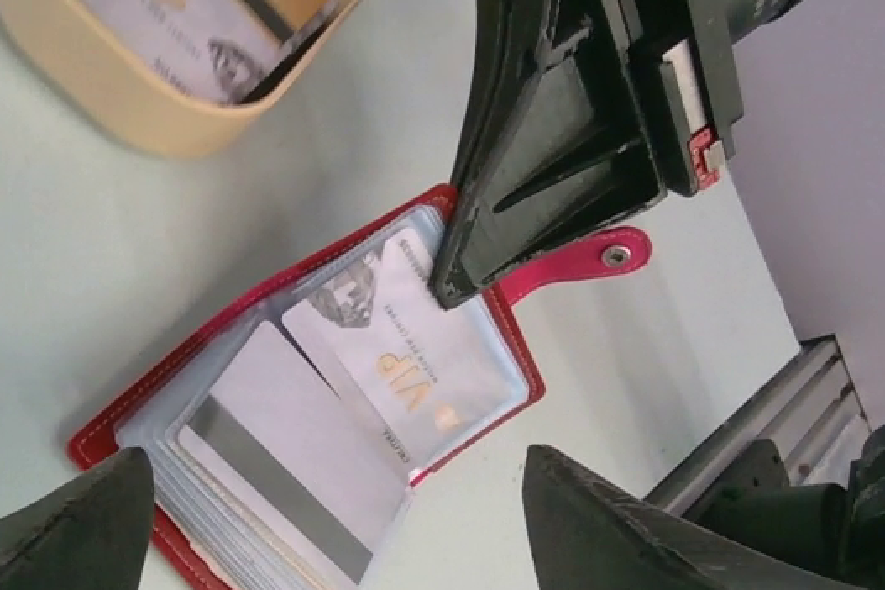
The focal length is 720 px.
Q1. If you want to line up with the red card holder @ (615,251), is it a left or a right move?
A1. right

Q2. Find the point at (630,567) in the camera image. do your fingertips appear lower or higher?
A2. higher

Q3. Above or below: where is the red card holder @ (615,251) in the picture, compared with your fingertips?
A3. above

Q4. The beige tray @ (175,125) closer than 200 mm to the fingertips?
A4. yep

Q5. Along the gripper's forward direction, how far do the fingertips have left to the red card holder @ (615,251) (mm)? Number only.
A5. 110

